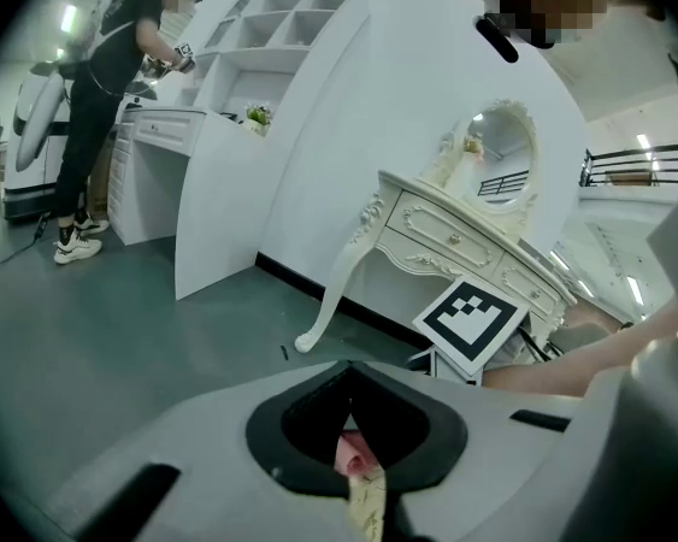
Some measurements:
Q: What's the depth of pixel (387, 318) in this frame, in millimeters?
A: 1099 mm
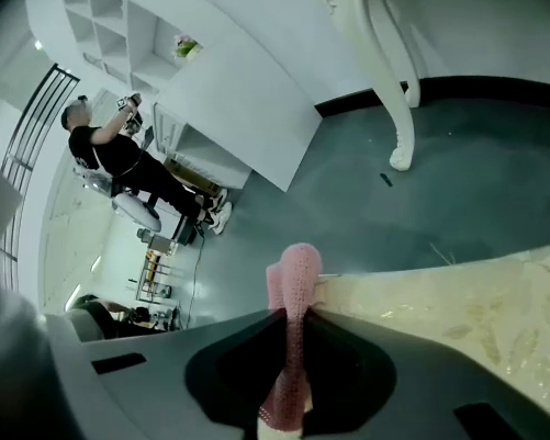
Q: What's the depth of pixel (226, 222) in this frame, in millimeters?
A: 1398 mm
